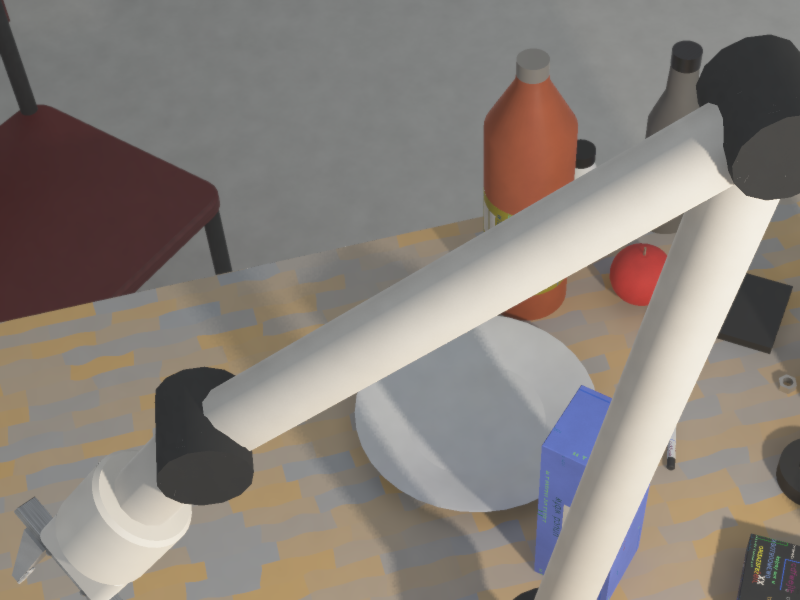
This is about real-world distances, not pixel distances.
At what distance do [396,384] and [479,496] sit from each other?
15.6cm

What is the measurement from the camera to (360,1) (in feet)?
9.987

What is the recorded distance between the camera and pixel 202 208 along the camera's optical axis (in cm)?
197.2

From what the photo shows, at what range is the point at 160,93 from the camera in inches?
112.73

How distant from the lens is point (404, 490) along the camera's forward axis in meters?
1.213

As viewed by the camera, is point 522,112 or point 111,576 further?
point 522,112

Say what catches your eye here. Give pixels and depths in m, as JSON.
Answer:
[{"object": "plate", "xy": [471, 416], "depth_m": 1.286}]

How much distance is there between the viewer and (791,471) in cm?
120.9

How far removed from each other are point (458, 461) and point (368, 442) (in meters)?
0.088

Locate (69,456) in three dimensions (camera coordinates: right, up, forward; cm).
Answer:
(-32.5, -15.4, 128.3)

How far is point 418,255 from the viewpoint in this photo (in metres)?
1.435

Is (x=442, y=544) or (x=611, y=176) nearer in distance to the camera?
(x=611, y=176)

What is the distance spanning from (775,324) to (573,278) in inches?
8.43

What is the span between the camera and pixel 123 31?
3.014m

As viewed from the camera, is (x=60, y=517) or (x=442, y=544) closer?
(x=60, y=517)

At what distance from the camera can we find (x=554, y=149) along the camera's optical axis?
1191 millimetres

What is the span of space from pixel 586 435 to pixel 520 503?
19.2cm

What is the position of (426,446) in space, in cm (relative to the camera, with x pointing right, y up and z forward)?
(2.6, -14.2, 126.5)
